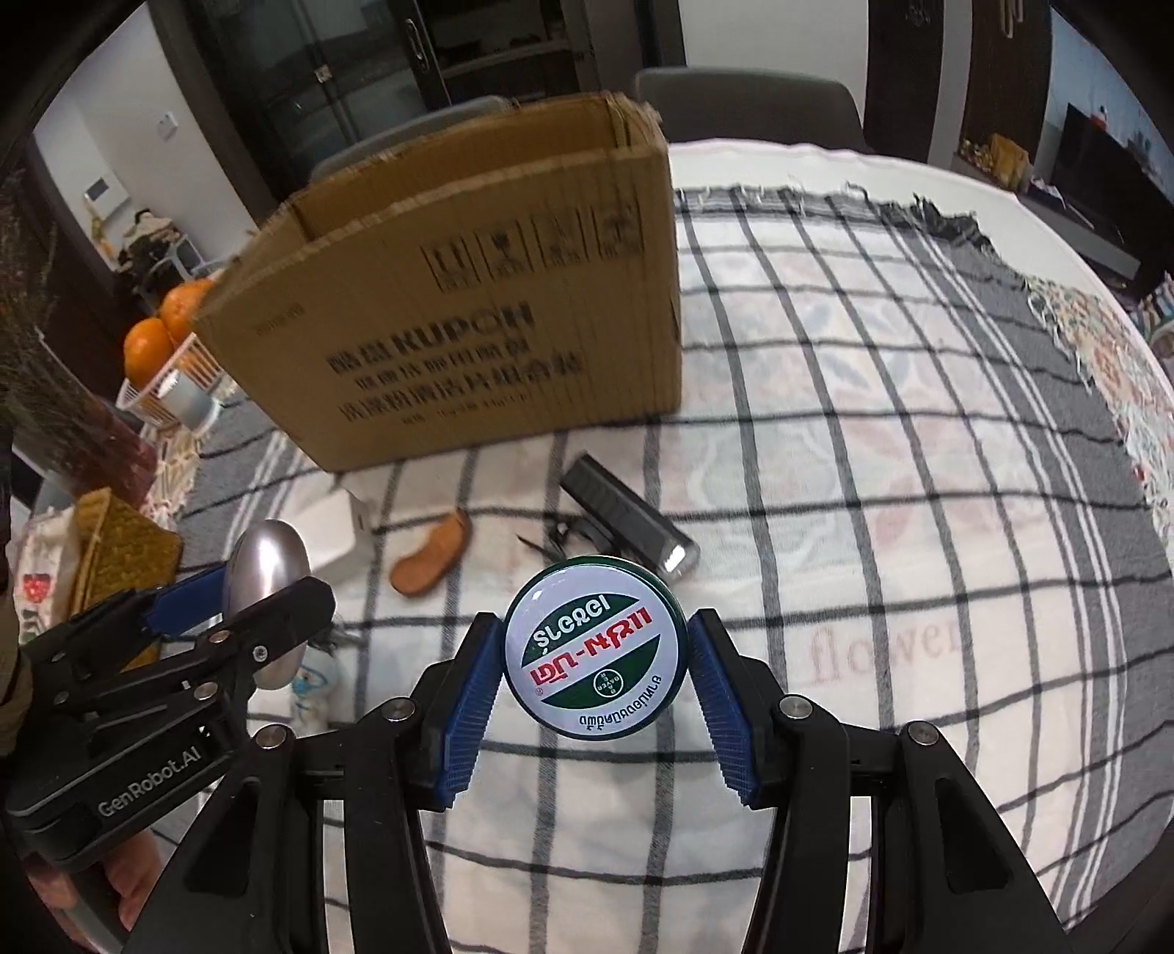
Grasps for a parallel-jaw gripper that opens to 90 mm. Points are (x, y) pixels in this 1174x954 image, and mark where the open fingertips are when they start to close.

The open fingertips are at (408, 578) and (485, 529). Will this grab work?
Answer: No

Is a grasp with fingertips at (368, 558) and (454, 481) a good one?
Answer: No

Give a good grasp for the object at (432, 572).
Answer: [[420, 534], [460, 590]]

